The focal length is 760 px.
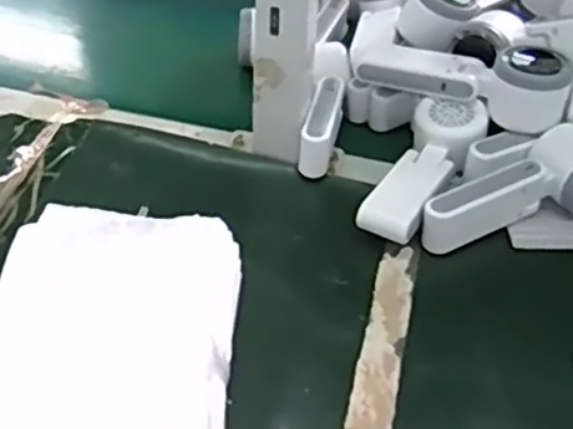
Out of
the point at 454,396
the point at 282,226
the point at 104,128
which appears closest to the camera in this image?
the point at 454,396

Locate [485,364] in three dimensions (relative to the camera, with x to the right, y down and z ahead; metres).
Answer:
(0.127, 0.096, 0.519)

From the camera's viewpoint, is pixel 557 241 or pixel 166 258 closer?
pixel 166 258

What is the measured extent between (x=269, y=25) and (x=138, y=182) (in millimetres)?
167

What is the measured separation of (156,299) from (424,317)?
0.607 feet

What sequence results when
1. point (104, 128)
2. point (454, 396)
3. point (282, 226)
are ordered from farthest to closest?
point (104, 128)
point (282, 226)
point (454, 396)

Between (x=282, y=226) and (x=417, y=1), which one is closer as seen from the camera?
(x=282, y=226)

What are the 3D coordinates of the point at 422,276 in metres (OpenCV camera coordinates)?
(0.097, 0.044, 0.569)

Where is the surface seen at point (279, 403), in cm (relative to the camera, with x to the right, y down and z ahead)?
(-0.6, 11.7, 48.4)

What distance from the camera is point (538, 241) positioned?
59.4cm

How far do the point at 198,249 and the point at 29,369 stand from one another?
0.459 feet

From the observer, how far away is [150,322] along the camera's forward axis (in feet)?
1.591

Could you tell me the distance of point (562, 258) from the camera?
23.13 inches

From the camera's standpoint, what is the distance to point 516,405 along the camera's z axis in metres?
0.500

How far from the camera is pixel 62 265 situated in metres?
0.507

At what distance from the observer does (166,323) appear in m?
0.485

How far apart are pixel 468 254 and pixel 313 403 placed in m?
0.177

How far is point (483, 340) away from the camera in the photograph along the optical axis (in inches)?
21.01

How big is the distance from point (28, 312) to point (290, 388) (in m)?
0.174

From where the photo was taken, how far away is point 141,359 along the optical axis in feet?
1.527

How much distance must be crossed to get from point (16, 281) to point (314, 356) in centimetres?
20.3

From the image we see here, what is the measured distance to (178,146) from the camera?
634mm

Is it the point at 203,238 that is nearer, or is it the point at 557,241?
the point at 203,238
